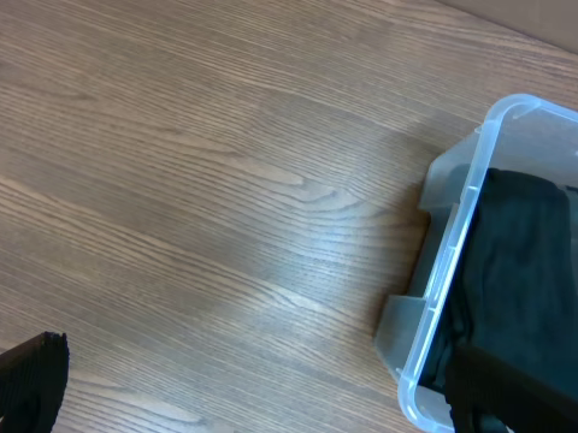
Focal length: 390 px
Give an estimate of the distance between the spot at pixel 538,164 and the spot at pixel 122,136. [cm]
43.8 centimeters
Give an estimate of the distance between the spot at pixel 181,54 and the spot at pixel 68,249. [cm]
25.5 centimeters
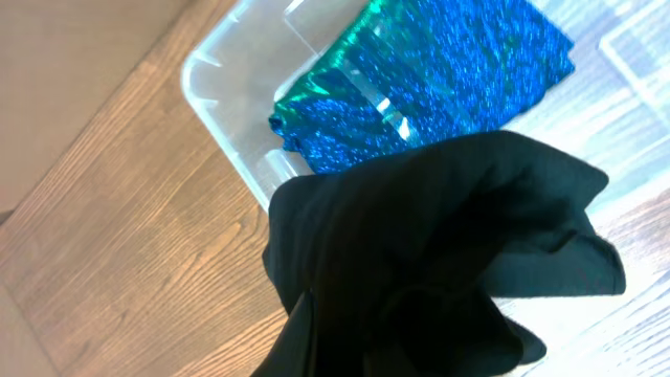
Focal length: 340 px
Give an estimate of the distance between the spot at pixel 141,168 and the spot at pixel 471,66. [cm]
44.0 centimeters
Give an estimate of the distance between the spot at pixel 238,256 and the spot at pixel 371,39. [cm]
30.7 centimeters
